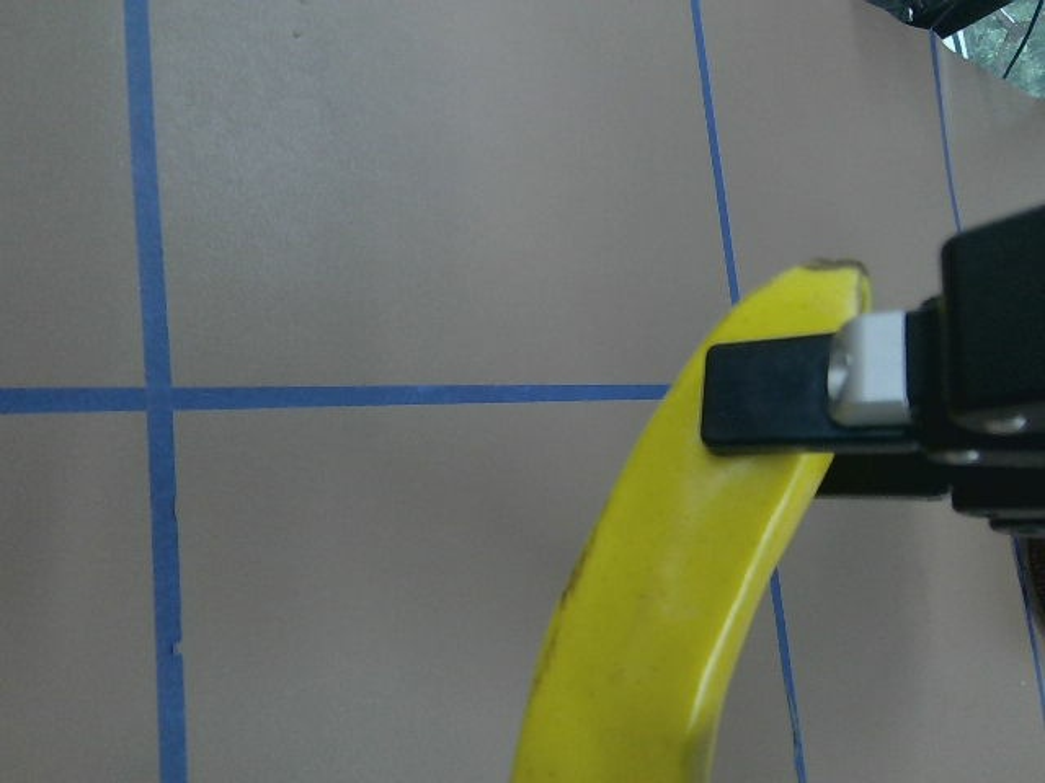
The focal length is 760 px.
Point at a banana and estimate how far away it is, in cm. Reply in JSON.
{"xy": [658, 602], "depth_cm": 14.4}
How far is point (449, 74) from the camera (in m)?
0.437
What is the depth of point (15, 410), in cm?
28.8
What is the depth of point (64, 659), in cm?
28.4
